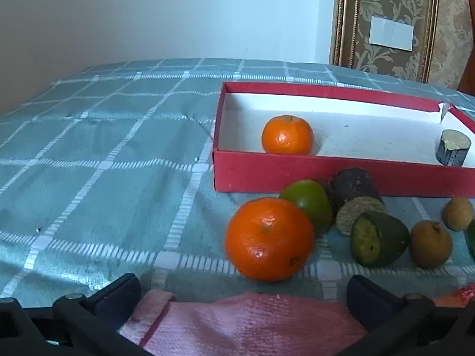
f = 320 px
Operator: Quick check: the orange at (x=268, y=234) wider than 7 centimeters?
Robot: Nope
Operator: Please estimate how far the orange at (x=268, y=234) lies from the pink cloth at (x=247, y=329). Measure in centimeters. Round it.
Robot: Roughly 5 centimeters in a straight line.
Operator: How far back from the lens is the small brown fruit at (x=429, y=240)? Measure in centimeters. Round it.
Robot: The camera is 16 centimeters from the small brown fruit at (x=429, y=240).
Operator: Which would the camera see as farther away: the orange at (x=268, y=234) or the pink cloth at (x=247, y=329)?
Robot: It would be the orange.
